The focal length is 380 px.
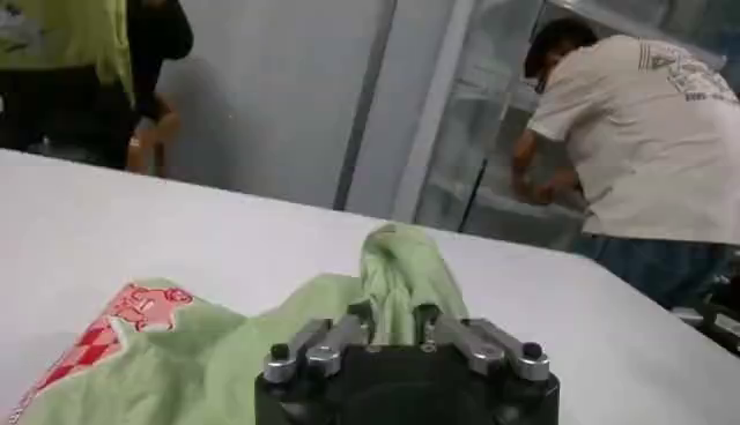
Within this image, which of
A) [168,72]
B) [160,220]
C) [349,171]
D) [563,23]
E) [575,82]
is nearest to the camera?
[160,220]

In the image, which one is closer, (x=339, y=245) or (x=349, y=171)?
(x=339, y=245)

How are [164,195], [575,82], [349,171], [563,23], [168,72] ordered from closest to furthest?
[164,195] → [575,82] → [563,23] → [168,72] → [349,171]

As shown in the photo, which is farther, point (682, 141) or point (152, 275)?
point (682, 141)

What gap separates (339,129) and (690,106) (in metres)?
1.35

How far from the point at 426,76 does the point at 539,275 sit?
55.56 inches

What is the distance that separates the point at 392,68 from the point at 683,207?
132.4cm

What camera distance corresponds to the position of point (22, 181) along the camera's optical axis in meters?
0.46

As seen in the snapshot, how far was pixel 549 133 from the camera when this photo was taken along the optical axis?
3.605ft

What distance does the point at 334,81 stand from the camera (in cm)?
176.5

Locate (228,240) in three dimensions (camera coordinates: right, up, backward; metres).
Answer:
(-0.175, -0.029, -0.466)

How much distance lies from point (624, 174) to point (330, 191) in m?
1.34

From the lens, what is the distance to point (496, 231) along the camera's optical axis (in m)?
1.63

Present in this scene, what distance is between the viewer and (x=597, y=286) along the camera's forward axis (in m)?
0.67

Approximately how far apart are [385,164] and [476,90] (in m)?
0.67

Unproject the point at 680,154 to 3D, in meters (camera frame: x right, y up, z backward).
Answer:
(0.665, 0.136, -0.814)

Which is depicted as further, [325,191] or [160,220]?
[325,191]

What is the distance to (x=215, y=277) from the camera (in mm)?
390

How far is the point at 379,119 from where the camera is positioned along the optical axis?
1.86 meters

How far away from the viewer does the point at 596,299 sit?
0.62 metres

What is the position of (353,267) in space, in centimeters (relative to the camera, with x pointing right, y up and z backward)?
(-2.3, -6.4, -49.2)

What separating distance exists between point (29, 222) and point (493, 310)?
0.53 meters

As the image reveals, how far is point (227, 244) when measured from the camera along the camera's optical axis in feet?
1.50
